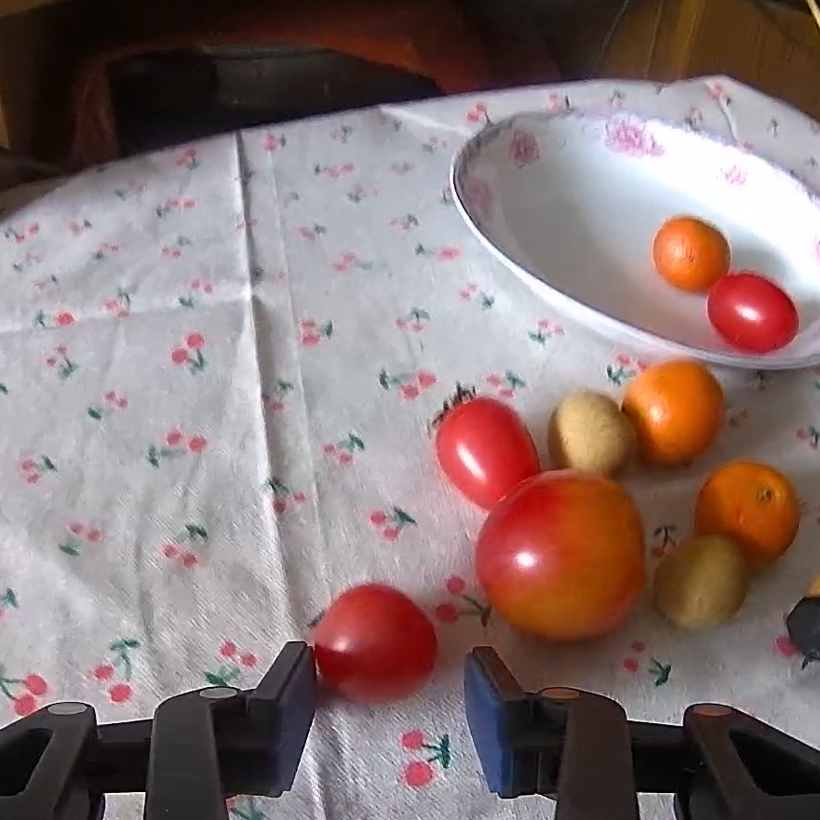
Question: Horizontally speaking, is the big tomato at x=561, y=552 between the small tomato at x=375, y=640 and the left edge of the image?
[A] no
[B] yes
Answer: A

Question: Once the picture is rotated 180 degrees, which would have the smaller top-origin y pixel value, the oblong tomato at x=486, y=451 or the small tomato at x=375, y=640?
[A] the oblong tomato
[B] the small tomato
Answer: B

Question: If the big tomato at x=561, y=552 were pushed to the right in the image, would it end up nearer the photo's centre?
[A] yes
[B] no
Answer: B

